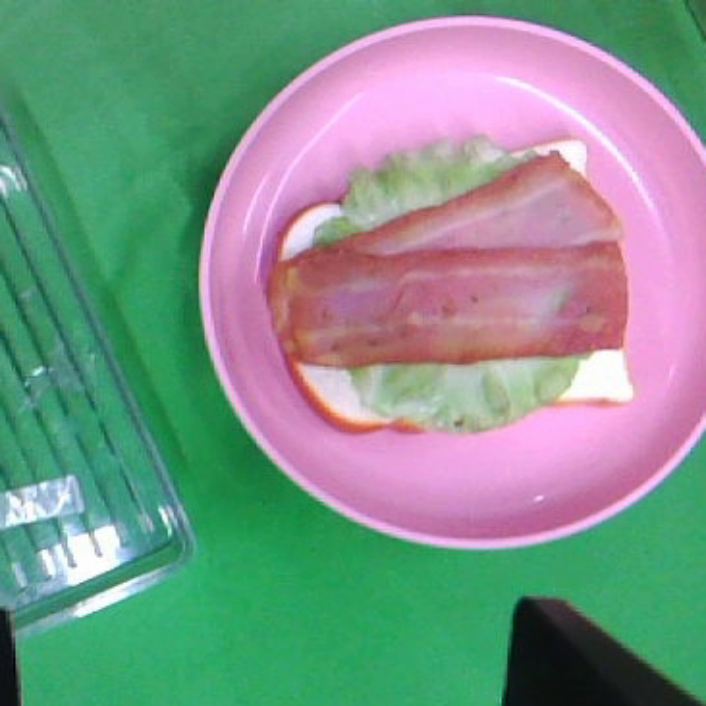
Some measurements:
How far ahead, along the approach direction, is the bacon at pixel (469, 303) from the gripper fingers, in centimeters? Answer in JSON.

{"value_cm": 25.4}

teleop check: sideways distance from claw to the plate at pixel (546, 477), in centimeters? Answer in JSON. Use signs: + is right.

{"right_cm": 12.0}

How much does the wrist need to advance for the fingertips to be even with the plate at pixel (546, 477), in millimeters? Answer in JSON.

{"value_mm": 249}

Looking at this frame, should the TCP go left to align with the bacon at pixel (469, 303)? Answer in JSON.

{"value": false}

